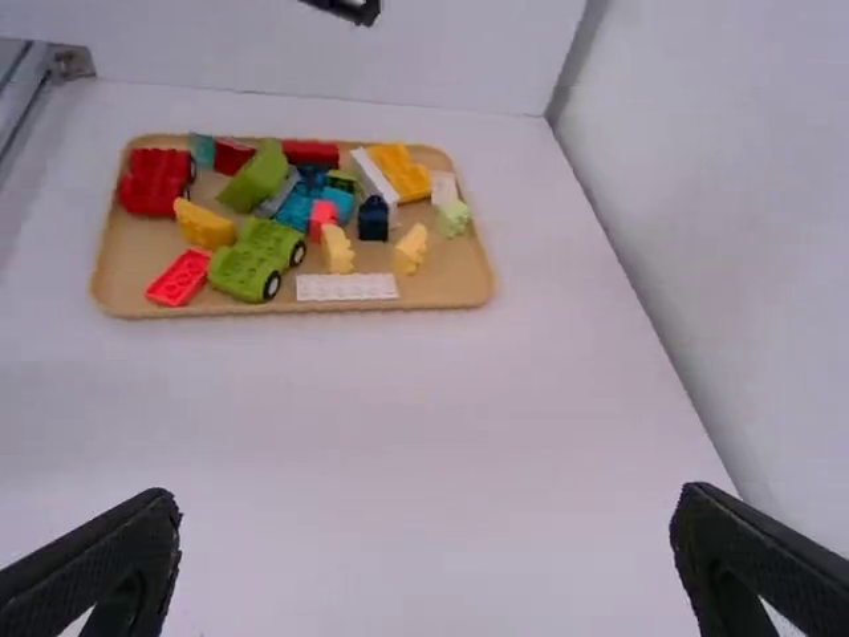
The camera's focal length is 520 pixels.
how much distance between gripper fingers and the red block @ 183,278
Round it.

44 cm

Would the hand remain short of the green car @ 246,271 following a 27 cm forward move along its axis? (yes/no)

yes

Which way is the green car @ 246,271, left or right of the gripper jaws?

left

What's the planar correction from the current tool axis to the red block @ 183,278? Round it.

left: 22 cm / down: 9 cm

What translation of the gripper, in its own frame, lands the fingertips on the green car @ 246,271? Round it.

left: 17 cm / down: 9 cm / forward: 37 cm

